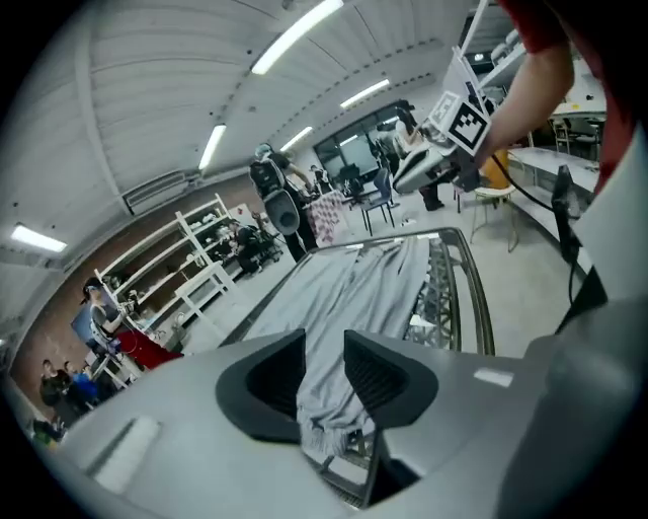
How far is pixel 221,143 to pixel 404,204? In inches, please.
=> 162.6 inches
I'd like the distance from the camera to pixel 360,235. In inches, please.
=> 93.3 inches
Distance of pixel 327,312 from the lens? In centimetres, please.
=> 36.9 centimetres
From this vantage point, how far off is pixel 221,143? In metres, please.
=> 2.523 metres
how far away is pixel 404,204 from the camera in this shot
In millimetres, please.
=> 2735 millimetres
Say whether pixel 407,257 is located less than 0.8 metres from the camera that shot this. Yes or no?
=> yes
